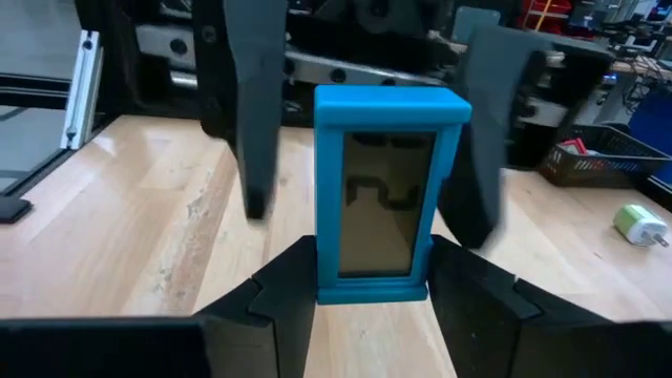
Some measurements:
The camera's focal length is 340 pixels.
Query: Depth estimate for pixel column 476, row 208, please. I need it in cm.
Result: around 7.9 cm
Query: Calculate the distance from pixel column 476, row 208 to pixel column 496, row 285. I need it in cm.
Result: around 1.8 cm
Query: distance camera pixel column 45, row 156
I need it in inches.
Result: around 14.4 in
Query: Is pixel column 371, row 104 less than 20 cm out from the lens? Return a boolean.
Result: true
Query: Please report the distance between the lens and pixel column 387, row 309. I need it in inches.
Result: around 9.9 in
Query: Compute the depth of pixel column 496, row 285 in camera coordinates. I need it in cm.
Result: around 7.1 cm
